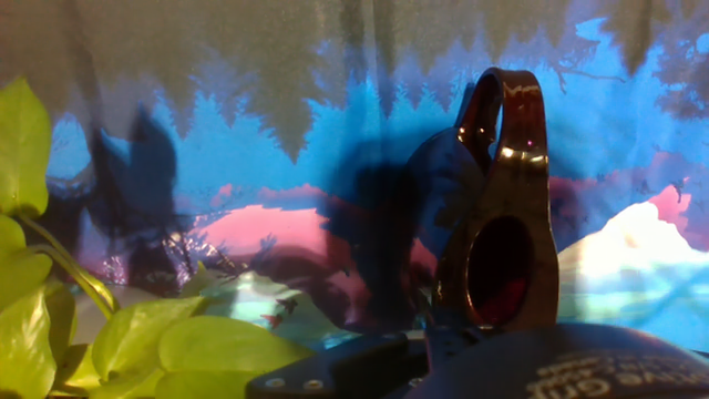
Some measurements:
Prompt: How far away from the viewer does the spot at 469,131 sit (cm)? Round it.
Response: 36

Prompt: Tell me how far into the scene the dark maroon cup at 500,238 sits, measured from the camera. In cm, please. Round it.
Response: 30

Prompt: Am I right that the spot at 535,30 is closer to the camera than the spot at 11,169, or not? Write 1 for yes and 0 for no.
Response: 0

Prompt: What's the distance to the spot at 665,167 from the camera position (cm)? Round it.
Response: 41

Prompt: Report the depth value at the spot at 585,40. In cm, please. Round it.
Response: 39

Prompt: How far off is the spot at 156,361 from whoever took this picture (cm)? Round it.
Response: 25

Prompt: How far off is the spot at 142,193 from whoever took this picture (cm)? Round it.
Response: 42

Prompt: How far off is the spot at 535,30 from the dark maroon cup at 500,238 (cm)? Round it.
Response: 18

